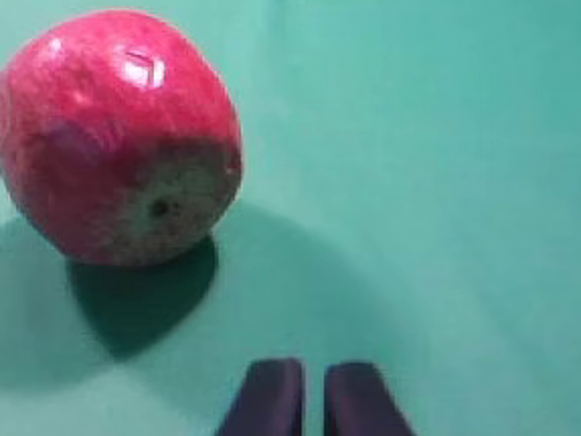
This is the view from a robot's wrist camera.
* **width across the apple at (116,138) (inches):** 3
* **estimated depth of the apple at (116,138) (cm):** 29
